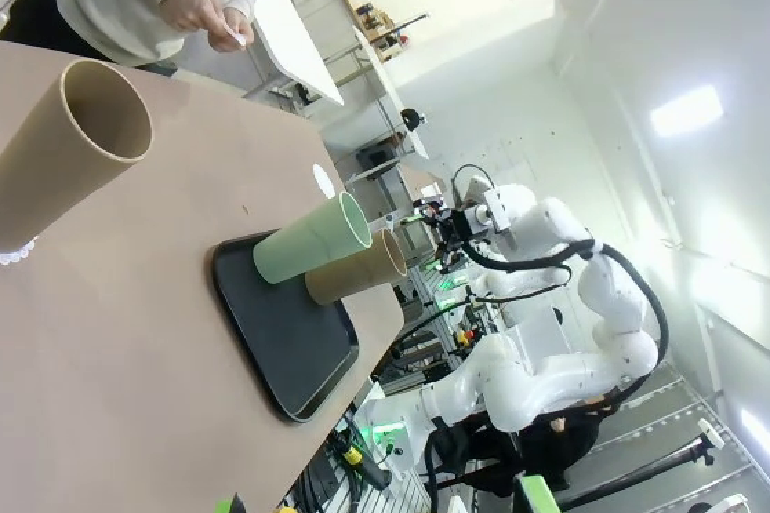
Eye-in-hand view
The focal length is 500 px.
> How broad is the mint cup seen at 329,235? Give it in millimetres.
70 mm
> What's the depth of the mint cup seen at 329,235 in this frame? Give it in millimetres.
648 mm
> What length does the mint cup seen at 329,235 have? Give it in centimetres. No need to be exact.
17 cm
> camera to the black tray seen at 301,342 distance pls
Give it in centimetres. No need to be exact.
75 cm
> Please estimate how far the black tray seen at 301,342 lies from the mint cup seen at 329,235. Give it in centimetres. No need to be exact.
18 cm
